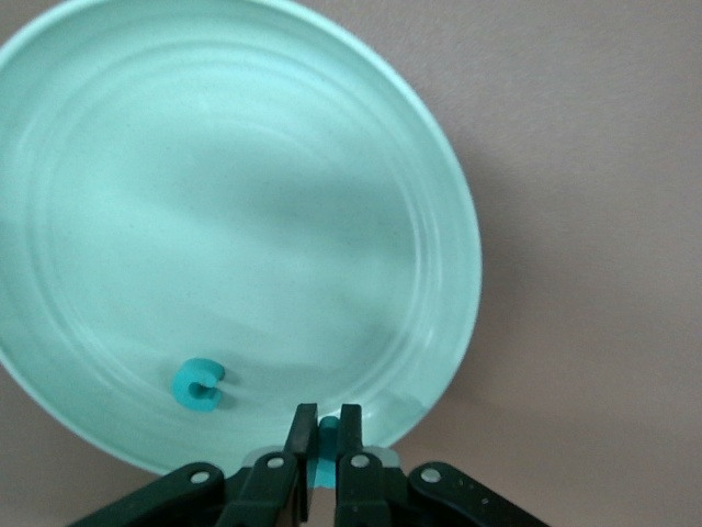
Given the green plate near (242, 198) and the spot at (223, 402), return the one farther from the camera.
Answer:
The spot at (223, 402)
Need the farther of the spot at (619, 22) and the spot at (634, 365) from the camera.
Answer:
The spot at (634, 365)
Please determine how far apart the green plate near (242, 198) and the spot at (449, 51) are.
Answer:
3.8 inches
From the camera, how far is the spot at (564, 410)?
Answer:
8.1 inches
